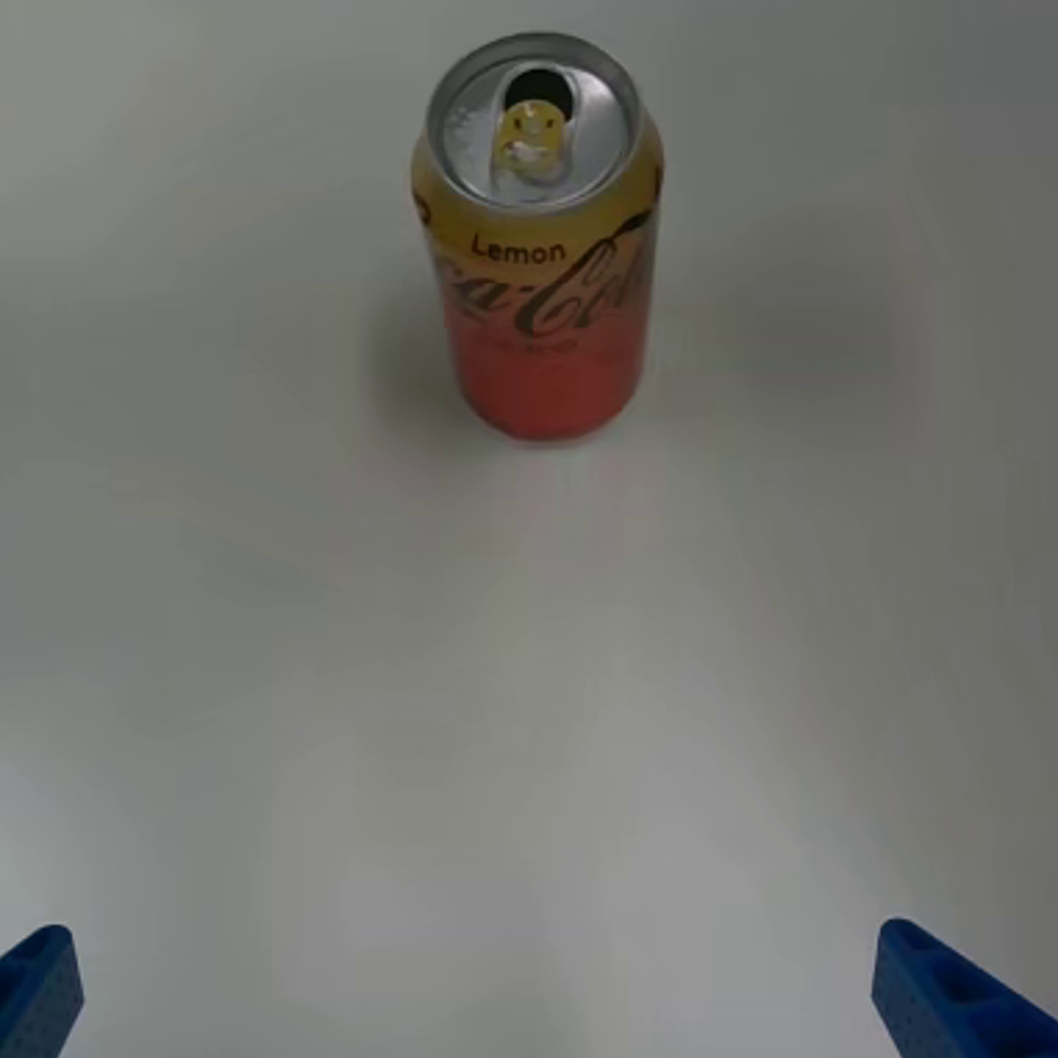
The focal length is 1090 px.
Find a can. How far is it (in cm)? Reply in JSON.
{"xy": [537, 198], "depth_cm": 26.2}
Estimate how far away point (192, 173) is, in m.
0.42
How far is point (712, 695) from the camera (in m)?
0.34
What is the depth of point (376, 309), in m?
0.40
